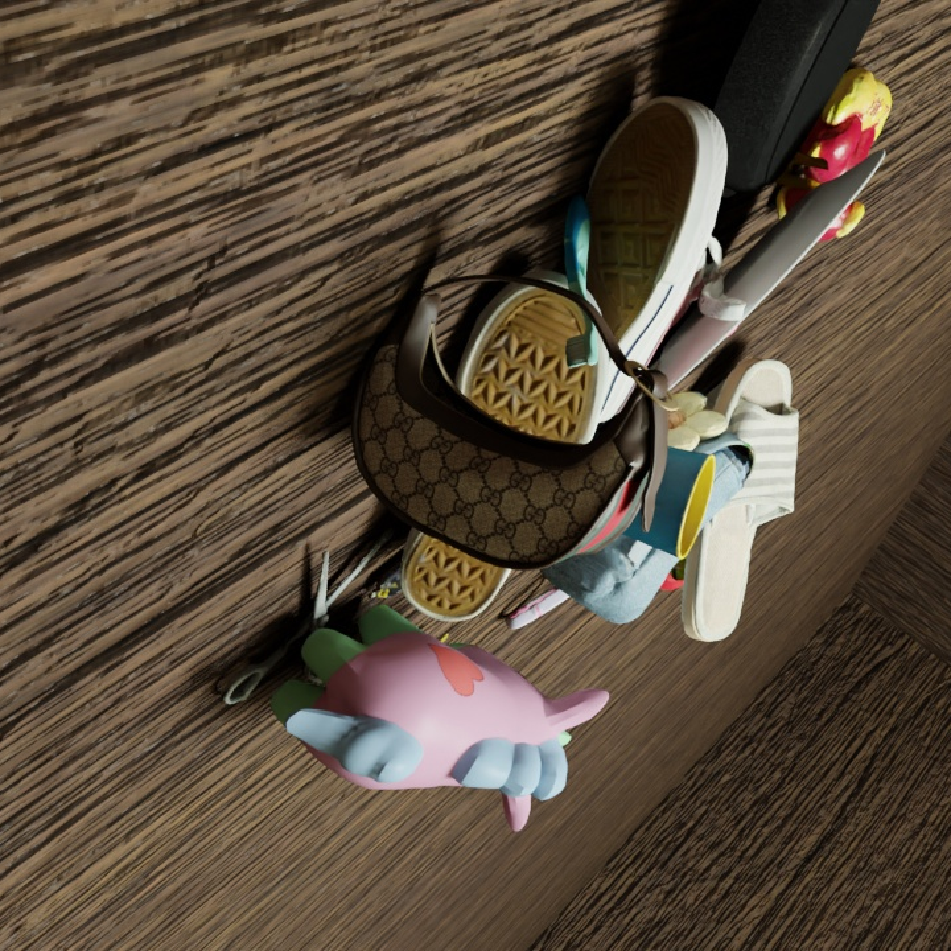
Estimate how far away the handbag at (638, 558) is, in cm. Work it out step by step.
Opposite edges: (570, 598), (749, 449)
True span parallel to the image plane: about 18.6 cm
Span in the image = sqrt((749 - 570)^2 + (598 - 449)^2) = 233 px
Focal length: about 1210 px
Depth = focal length * true span / span in the image = 1210 * 18.6 / 233 = 96.6 cm
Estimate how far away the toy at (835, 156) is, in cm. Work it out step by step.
Opposite edges: (872, 72), (780, 218)
True span parallel to the image plane: about 13.4 cm
Span in the image = sqrt((872 - 780)^2 + (218 - 72)^2) = 173 px
Depth = focal length * true span / span in the image = 1210 * 13.4 / 173 = 93.7 cm
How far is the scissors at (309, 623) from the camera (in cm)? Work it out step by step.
Opposite edges: (379, 534), (247, 699)
True span parallel to the image plane: about 13.3 cm
Span in the image = sqrt((379 - 247)^2 + (699 - 534)^2) = 211 px
Depth = focal length * true span / span in the image = 1210 * 13.3 / 211 = 76.3 cm
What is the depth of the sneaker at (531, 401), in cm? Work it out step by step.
Opposite edges: (553, 293), (447, 622)
True span parallel to the image plane: about 21.3 cm
Span in the image = sqrt((553 - 447)^2 + (622 - 293)^2) = 346 px
Depth = focal length * true span / span in the image = 1210 * 21.3 / 346 = 74.5 cm
